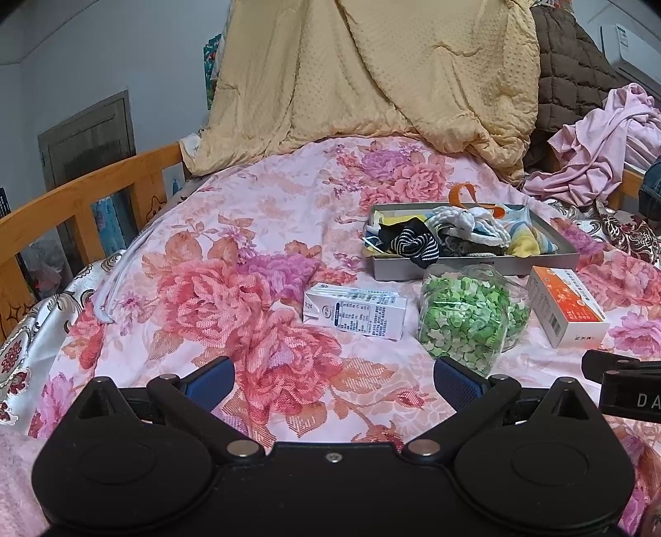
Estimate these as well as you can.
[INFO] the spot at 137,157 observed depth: 0.53 m
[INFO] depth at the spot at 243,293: 0.35 m
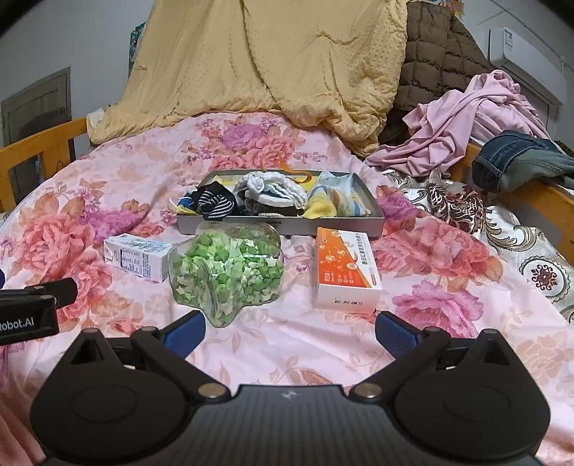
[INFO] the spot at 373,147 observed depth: 0.82 m
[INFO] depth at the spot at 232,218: 0.42 m
